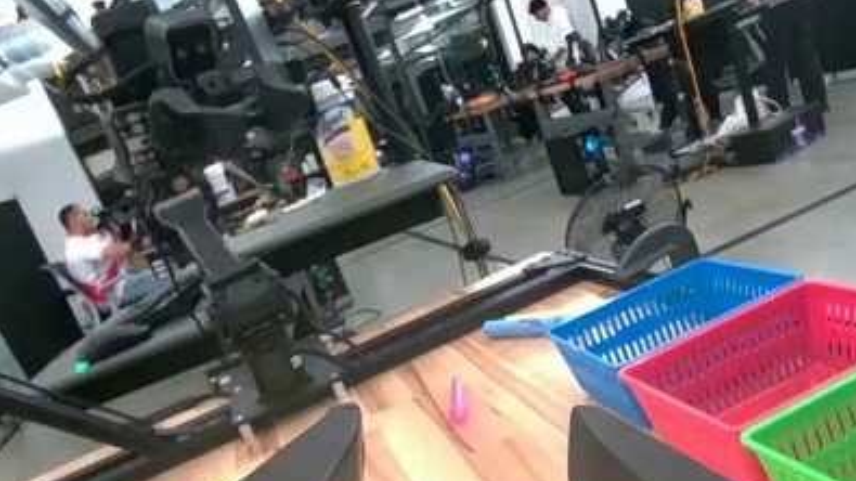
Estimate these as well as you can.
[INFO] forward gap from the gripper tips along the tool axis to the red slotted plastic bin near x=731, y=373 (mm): 319
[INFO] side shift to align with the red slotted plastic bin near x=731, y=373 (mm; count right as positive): 202
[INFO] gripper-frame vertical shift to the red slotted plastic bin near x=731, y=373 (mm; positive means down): 139
